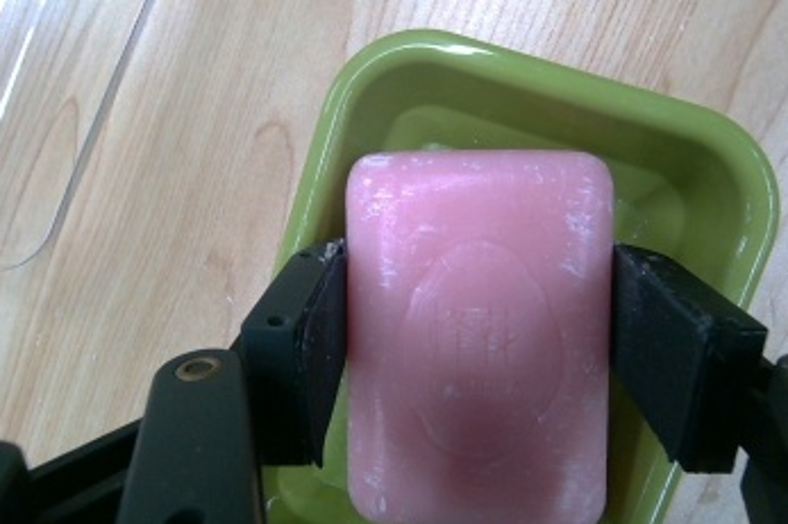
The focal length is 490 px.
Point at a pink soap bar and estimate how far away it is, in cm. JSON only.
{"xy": [478, 225], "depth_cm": 7.9}
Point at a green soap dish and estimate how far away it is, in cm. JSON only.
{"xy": [432, 91], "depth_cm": 10.8}
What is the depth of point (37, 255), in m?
0.149
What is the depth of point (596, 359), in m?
0.081
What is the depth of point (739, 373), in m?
0.066
